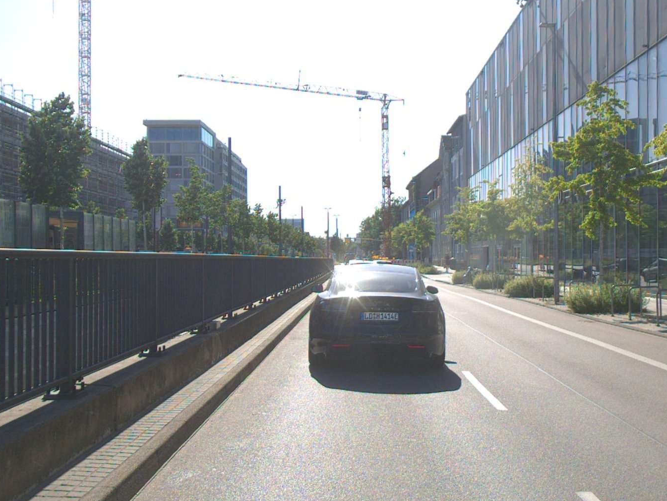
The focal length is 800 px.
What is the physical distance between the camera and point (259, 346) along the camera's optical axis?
41.4 feet

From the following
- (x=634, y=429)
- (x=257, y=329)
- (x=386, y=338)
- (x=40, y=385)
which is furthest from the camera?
(x=257, y=329)

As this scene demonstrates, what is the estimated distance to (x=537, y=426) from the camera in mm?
7435

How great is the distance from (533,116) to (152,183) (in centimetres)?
2645

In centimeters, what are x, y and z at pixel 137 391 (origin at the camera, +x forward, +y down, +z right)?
(694, 114, -167)

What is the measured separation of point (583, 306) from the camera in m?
24.4

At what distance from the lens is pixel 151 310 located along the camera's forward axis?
808cm

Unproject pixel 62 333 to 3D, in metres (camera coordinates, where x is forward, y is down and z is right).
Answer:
(5.71, 0.55, -1.89)

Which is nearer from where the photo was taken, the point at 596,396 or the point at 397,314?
the point at 596,396

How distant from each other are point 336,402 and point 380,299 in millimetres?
2068

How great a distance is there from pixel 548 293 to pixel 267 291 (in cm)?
1924

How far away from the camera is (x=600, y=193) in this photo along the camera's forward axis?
2416 centimetres

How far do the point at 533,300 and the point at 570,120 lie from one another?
14.8m

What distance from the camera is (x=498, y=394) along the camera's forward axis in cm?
919

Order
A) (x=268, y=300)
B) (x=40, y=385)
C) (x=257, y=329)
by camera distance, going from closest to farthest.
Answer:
(x=40, y=385) → (x=257, y=329) → (x=268, y=300)

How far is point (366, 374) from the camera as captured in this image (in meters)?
10.8

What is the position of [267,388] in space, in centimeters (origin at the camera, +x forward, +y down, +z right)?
(961, 157, -79)

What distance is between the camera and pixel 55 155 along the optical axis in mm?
24295

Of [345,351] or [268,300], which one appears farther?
[268,300]

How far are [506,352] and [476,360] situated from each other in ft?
3.97

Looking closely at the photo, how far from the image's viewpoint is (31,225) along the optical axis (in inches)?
1025

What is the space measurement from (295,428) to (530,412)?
2562mm

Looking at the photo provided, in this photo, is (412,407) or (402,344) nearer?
(412,407)
